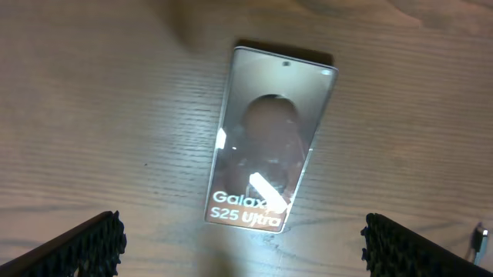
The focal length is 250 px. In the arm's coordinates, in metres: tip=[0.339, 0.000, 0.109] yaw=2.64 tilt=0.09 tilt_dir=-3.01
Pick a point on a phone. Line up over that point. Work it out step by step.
Phone: at (280, 85)
Going straight down, the gripper lands at: (236, 123)
Gap right in the picture: about 0.033 m
Gap up in the picture: about 0.032 m
Picture right, in the arm's axes = (cos(yaw), sin(yaw)) = (cos(2.64), sin(2.64)) = (-0.877, 0.481)
Picture up, in the arm's axes = (-sin(yaw), cos(yaw)) = (-0.481, -0.877)
Move = gap right * picture right + gap up * picture up = 0.033 * (-0.877, 0.481) + 0.032 * (-0.481, -0.877) = (-0.044, -0.012) m
Target = tip + move = (0.339, 0.000) + (-0.044, -0.012) = (0.295, -0.012) m
Length of the move = sqrt((-0.044)^2 + (-0.012)^2) = 0.046 m
Already lined up (within 0.02 m)? 0.046 >= 0.02, so no
